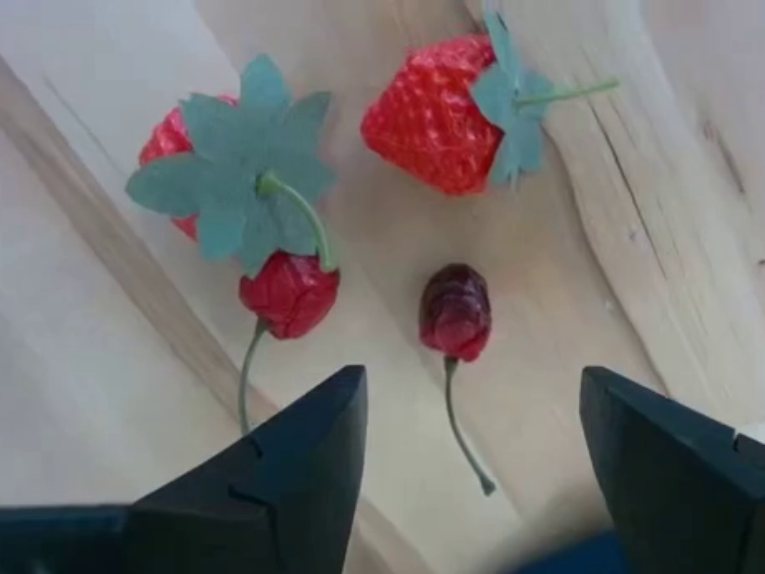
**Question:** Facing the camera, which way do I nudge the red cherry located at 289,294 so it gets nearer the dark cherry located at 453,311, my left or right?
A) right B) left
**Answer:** B)

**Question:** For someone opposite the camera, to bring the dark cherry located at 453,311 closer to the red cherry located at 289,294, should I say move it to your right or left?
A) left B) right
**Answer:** B)

